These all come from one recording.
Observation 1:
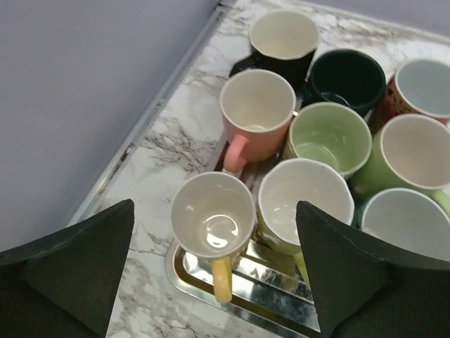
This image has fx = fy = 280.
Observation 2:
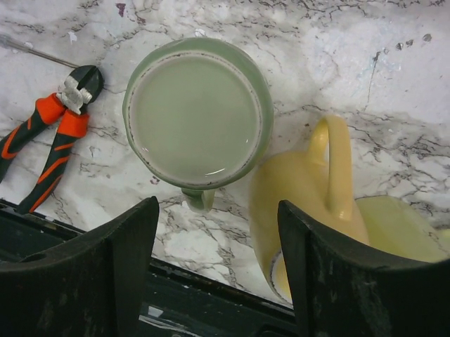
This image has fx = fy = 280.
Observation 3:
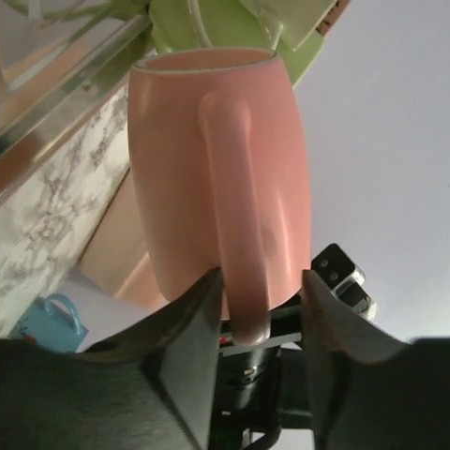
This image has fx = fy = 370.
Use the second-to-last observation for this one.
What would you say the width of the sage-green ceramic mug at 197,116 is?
79 mm
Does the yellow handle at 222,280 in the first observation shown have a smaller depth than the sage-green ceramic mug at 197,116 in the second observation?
no
